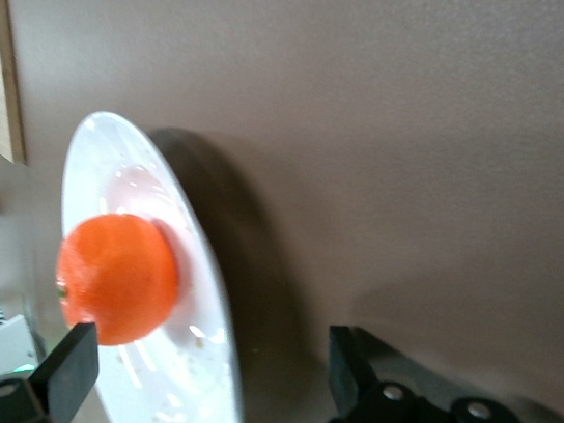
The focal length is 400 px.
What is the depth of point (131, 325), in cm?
20.4
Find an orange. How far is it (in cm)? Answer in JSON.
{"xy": [117, 276], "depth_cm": 19.7}
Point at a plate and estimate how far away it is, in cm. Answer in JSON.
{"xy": [170, 384], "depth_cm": 25.4}
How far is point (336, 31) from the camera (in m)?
0.134
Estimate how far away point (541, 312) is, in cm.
9.9
